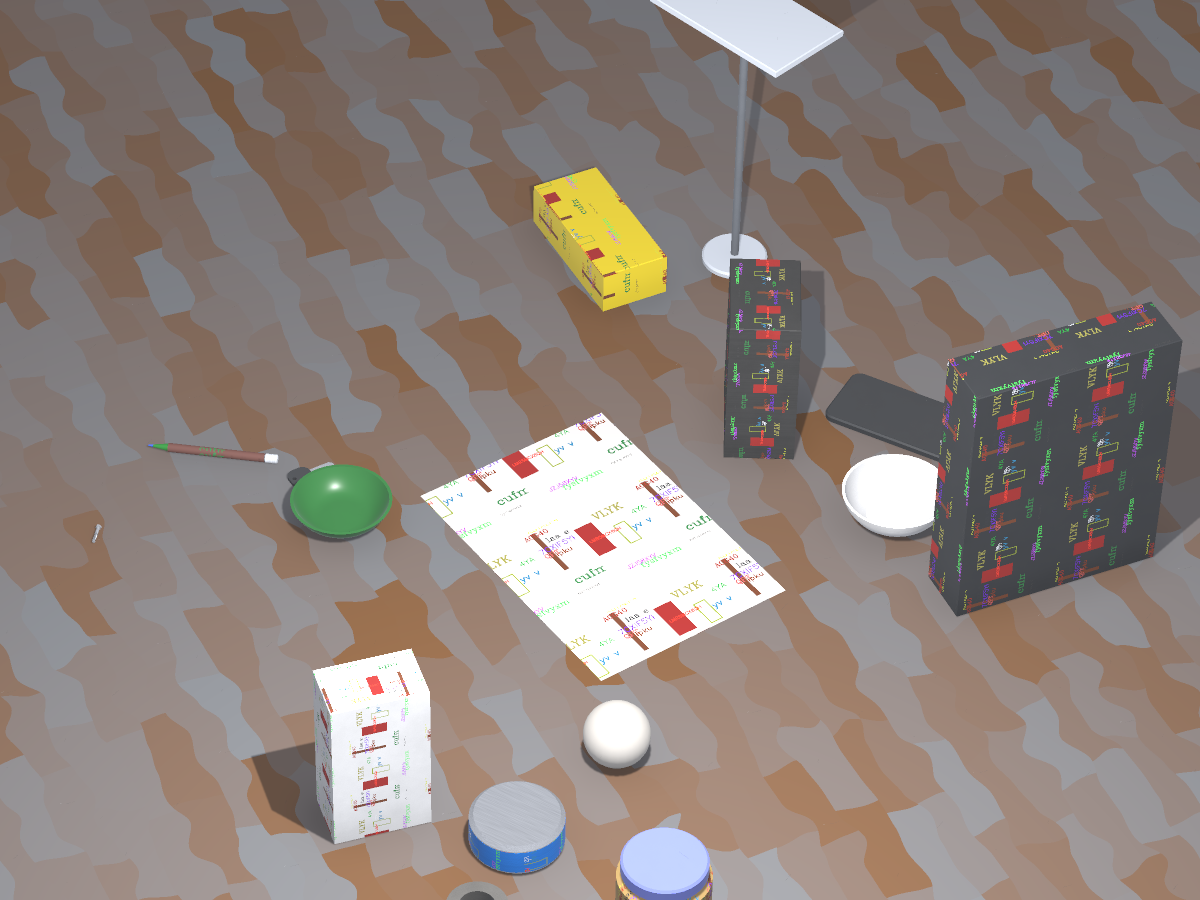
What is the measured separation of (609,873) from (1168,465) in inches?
29.83

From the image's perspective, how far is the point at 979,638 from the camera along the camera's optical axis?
4286 mm

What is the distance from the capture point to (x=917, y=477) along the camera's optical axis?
441.8 cm

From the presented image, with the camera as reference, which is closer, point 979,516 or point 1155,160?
point 979,516

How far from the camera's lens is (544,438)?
14.685ft

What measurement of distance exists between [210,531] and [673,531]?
1.428 ft

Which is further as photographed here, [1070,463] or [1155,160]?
[1155,160]

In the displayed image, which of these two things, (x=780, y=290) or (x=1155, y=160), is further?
(x=1155, y=160)

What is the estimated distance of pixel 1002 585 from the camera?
4.304m

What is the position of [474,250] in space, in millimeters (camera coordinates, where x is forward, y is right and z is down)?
(4680, -126, -201)

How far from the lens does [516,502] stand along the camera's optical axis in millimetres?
4409

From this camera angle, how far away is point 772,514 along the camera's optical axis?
4.403m

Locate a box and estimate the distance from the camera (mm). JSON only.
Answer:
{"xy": [1053, 457], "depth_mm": 4216}

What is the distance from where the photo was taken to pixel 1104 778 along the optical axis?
13.642ft

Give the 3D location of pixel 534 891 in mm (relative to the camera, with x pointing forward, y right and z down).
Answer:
(4047, -57, 384)

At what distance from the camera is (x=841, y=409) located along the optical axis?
14.770 ft

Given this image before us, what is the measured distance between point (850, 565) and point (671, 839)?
53.3cm

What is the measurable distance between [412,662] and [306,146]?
0.933 m
